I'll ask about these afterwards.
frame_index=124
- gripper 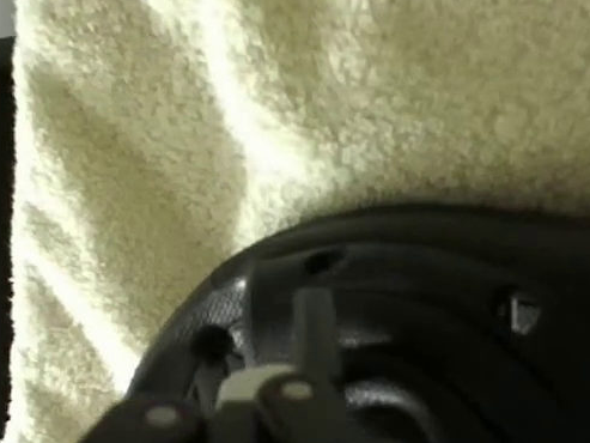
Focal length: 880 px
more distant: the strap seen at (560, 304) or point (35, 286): point (35, 286)
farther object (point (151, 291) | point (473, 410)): point (151, 291)
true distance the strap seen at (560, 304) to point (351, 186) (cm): 7
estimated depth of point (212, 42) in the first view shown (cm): 23
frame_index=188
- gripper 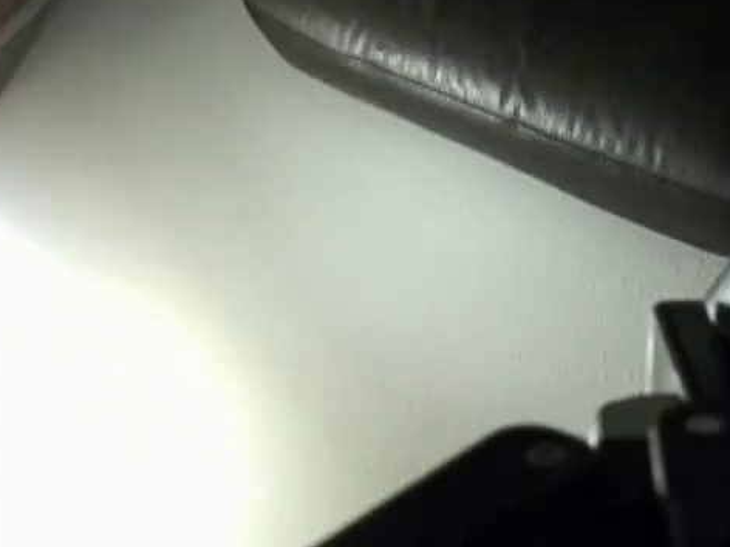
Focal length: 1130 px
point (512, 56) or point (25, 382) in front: point (512, 56)
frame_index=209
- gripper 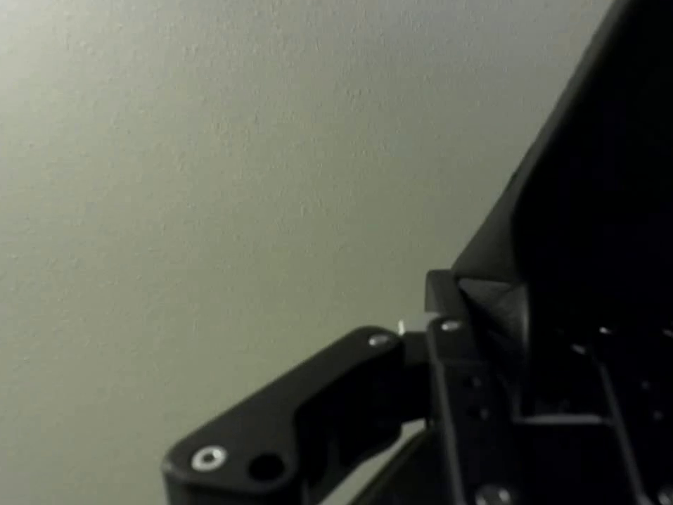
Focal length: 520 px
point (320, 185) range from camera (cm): 73
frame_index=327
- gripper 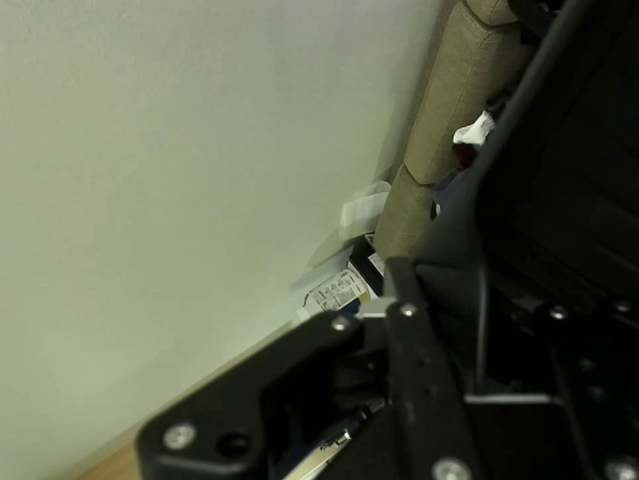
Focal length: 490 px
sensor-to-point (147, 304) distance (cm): 136
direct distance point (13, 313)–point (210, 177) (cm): 50
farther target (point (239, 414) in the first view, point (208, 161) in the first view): point (208, 161) in the first view
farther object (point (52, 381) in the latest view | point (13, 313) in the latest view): point (52, 381) in the latest view
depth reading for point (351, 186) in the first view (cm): 21
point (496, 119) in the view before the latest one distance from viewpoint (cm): 75
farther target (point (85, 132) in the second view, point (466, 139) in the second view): point (85, 132) in the second view
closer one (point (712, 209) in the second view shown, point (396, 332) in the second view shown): point (712, 209) in the second view shown
